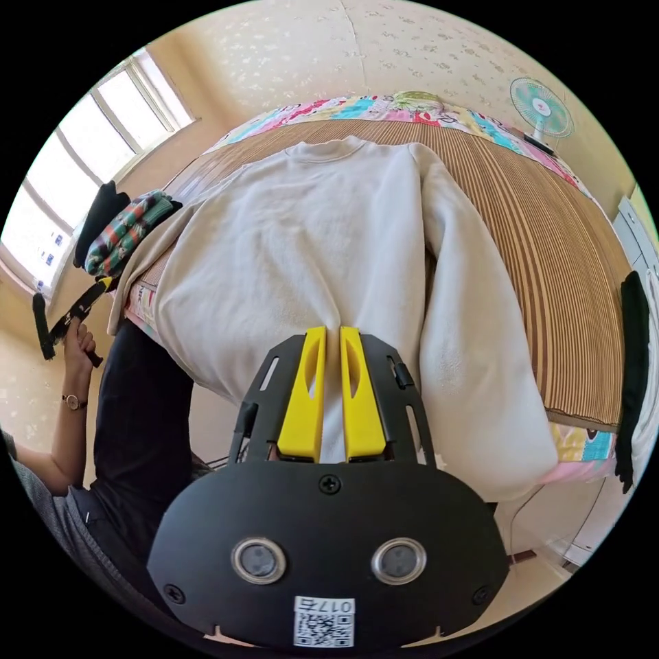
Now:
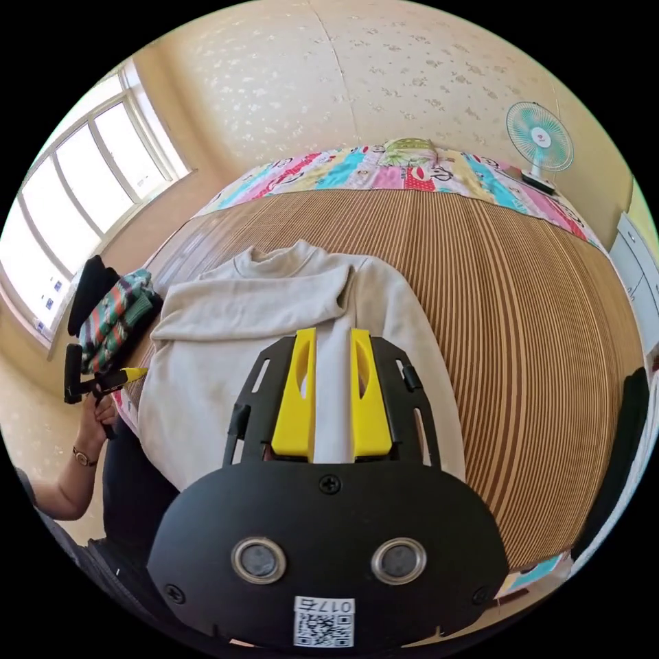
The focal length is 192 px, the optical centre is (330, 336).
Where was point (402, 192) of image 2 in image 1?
[411, 124]
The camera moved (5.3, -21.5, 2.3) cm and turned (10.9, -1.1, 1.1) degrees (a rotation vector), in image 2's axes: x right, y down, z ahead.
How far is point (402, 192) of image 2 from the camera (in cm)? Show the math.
In image 1: (411, 124)
Lens distortion: too large to triangulate
Depth: about 49.4 cm
